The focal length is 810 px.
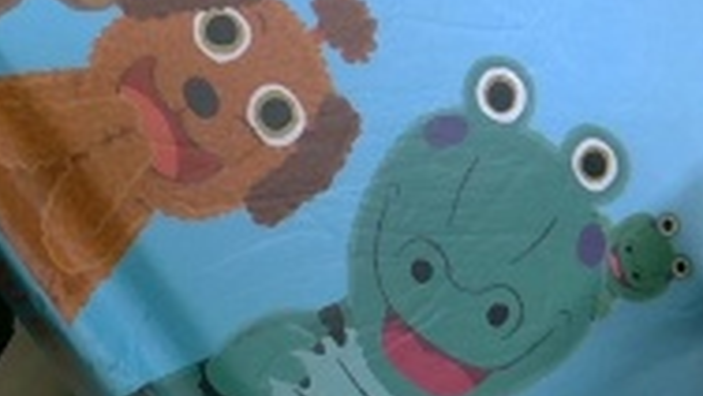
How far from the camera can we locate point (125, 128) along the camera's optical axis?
0.07 m

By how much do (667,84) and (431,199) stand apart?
0.04 metres

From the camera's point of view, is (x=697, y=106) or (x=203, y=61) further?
(x=697, y=106)

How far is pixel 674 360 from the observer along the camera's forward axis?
0.09 meters

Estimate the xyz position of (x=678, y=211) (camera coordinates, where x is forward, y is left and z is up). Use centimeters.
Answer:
(9.6, -3.7, -0.1)

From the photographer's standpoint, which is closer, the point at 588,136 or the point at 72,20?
the point at 72,20

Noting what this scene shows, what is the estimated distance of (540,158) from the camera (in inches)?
3.47

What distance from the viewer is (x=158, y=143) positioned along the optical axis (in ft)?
0.23

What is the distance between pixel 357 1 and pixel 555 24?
2.4cm

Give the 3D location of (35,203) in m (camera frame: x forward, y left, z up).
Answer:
(0.067, 0.027, 0.000)

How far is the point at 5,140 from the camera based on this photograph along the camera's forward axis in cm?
6.7

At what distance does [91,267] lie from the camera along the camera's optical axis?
0.225 ft

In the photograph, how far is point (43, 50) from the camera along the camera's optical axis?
0.223ft

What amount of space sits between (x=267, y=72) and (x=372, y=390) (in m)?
0.03

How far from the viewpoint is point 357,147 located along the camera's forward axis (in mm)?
79

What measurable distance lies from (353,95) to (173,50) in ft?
0.06

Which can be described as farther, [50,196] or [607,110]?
[607,110]

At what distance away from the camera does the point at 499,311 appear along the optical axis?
3.33 inches

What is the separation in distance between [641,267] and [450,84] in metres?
0.03

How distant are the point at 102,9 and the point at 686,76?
68mm

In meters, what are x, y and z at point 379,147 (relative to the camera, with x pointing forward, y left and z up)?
(0.080, -0.003, 0.005)
